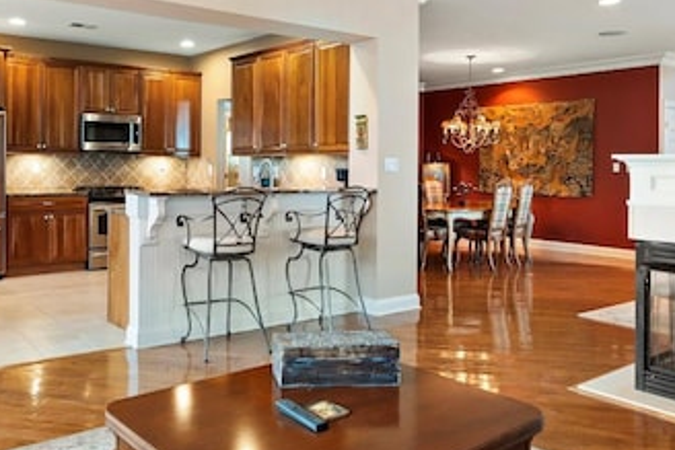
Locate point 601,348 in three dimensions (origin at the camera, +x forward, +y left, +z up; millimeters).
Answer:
(4630, -1735, -805)

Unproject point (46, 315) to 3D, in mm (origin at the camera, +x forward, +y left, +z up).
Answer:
(4807, 2379, -745)

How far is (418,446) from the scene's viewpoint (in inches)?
69.2

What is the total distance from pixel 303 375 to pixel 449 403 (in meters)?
0.46

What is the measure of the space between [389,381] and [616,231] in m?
7.63

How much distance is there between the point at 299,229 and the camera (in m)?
4.86

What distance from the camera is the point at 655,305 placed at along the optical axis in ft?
12.2

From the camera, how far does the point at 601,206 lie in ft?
29.8

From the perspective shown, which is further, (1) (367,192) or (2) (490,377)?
(1) (367,192)

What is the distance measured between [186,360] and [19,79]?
14.7 ft

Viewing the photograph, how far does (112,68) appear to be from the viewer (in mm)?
7171

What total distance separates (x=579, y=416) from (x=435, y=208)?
439 centimetres

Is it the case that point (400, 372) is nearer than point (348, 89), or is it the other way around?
point (400, 372)

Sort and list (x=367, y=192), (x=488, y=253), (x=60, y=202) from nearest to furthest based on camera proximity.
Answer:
(x=367, y=192), (x=60, y=202), (x=488, y=253)

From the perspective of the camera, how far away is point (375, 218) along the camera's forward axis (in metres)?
5.20

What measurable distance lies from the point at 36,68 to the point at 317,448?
254 inches

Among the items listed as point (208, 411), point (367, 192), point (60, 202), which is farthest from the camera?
point (60, 202)

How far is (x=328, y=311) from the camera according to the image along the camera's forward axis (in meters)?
5.27

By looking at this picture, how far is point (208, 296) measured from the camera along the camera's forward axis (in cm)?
429

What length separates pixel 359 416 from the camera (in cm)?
193

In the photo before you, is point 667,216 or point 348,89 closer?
point 667,216

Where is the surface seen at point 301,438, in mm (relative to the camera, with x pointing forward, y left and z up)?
(1749, 111, -575)

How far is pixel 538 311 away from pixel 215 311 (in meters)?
2.79
